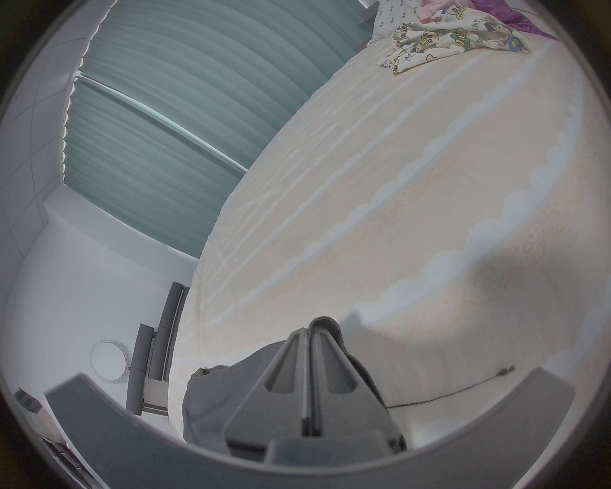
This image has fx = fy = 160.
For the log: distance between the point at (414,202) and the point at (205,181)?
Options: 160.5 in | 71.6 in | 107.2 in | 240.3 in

71.6 in

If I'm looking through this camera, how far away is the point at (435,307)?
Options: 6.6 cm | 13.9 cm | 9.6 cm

6.6 cm

